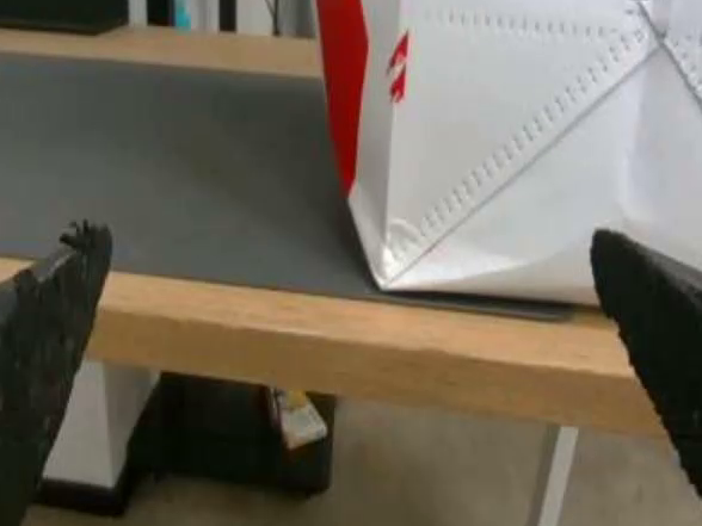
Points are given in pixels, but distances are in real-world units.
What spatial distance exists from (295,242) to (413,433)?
121.0 cm

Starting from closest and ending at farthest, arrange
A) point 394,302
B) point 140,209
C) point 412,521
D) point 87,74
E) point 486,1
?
point 486,1, point 394,302, point 140,209, point 87,74, point 412,521

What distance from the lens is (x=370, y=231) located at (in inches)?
11.53

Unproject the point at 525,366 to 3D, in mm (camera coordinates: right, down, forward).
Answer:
(79, 35, 272)

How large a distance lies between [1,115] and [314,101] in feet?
0.93

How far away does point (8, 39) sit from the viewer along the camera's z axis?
708 mm

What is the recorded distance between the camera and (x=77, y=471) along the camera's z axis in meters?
1.18

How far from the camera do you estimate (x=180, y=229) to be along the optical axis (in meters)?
0.34

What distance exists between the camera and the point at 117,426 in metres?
1.18

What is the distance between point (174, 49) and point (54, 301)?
27.10 inches

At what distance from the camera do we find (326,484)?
1278mm

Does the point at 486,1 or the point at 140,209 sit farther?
the point at 140,209

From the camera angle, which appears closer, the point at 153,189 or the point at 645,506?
the point at 153,189

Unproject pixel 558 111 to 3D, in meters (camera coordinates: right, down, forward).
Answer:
(0.093, -0.051, 0.268)

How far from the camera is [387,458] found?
4.615 feet

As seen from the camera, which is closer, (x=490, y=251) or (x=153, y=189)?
(x=490, y=251)

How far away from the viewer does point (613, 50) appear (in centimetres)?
26.0

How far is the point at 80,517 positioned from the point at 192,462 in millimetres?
243

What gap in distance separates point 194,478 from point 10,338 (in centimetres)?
129.2

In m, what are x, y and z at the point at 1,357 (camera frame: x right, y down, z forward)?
(-0.053, 0.011, 0.084)

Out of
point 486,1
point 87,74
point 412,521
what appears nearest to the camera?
point 486,1

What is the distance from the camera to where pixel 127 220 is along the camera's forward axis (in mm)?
343

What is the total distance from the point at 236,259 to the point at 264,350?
0.184ft
